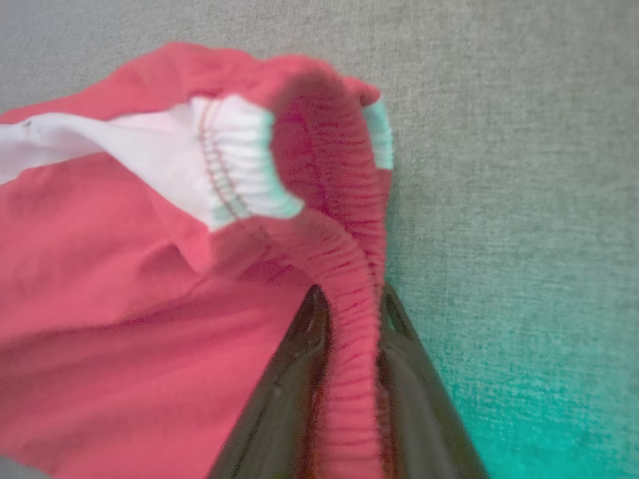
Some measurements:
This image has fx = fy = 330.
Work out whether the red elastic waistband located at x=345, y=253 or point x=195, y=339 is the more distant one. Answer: point x=195, y=339
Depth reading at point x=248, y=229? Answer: 7.2cm
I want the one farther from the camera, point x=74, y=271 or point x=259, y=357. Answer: point x=74, y=271
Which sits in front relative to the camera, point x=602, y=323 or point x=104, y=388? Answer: point x=602, y=323
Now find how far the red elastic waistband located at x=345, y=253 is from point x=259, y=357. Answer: 4.3cm
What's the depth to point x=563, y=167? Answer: 8.9cm
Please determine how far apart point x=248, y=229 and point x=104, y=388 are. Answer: 9.0cm
